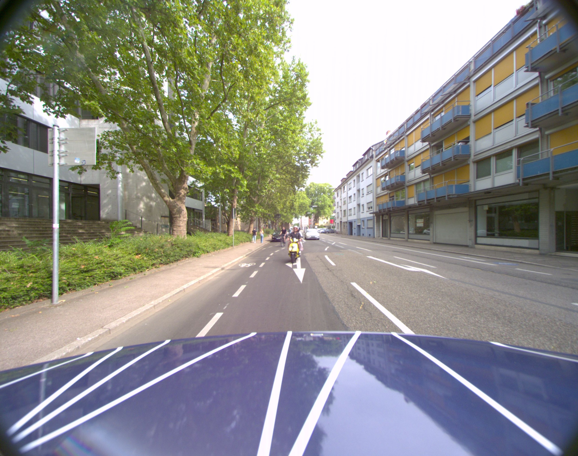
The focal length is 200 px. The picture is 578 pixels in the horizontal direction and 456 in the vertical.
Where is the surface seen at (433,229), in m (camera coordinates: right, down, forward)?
(12.73, -0.11, 17.99)

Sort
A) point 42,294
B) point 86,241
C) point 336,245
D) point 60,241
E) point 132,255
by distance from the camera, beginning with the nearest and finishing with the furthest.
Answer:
point 42,294 → point 132,255 → point 60,241 → point 86,241 → point 336,245

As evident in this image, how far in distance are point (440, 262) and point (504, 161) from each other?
8086 mm

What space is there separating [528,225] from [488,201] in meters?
9.63

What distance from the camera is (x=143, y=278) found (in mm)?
6594

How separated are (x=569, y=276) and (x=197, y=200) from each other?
41753 millimetres

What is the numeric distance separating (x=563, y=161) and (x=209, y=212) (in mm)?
47977

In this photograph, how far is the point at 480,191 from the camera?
539 inches

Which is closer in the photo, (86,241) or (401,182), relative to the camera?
(86,241)

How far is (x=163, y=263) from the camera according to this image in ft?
25.3

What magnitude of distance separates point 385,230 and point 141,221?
1081 inches

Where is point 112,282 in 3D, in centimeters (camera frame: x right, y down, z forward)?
(-492, 145, 560)

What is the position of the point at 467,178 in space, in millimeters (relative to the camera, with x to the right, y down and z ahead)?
(12771, -3752, 14585)

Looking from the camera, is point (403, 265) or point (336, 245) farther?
point (336, 245)

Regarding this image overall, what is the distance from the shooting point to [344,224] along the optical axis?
1946 inches

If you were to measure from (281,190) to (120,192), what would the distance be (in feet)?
84.2

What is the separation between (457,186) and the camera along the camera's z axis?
1418 centimetres

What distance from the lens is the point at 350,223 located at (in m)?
45.3

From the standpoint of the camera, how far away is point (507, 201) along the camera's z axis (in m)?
11.9

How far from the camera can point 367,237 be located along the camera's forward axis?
31.8 meters

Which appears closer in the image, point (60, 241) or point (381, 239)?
point (60, 241)

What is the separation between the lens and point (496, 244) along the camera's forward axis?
12575mm

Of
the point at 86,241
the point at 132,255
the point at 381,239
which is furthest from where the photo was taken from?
the point at 381,239
